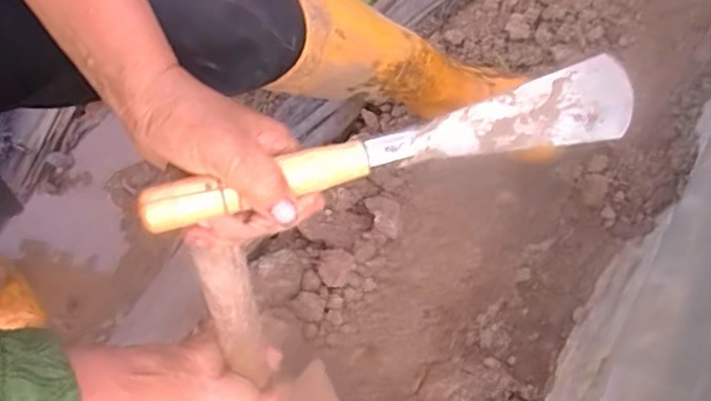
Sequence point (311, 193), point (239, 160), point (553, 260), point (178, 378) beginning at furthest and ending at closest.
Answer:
point (553, 260) > point (178, 378) > point (311, 193) > point (239, 160)

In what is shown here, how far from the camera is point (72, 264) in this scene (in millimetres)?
1096

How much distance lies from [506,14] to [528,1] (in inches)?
1.29

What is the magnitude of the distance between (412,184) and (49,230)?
0.712 meters

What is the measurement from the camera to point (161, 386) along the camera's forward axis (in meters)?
0.421

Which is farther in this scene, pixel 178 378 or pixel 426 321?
pixel 426 321

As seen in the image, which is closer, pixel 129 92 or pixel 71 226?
pixel 129 92

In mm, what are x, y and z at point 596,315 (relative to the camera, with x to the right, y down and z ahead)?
(265, 127, 687)

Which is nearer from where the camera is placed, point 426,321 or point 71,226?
point 426,321

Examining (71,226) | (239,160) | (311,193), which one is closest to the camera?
(239,160)

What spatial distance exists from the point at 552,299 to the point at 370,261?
0.211 metres

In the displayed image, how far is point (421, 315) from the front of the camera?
28.50 inches

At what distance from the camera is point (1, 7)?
409 millimetres

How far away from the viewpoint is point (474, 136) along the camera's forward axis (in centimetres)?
37.3

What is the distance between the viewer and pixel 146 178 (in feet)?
3.797

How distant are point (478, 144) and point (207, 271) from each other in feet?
0.600

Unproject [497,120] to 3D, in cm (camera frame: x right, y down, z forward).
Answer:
(8.5, -4.8, 37.7)

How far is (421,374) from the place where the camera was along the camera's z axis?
685mm

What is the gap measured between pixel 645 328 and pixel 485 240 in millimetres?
216

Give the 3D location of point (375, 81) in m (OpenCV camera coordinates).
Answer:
(0.020, -0.121, 0.633)

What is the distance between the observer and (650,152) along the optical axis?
0.707 meters

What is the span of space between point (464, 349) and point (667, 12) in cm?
48.2

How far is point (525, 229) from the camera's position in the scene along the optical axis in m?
0.726
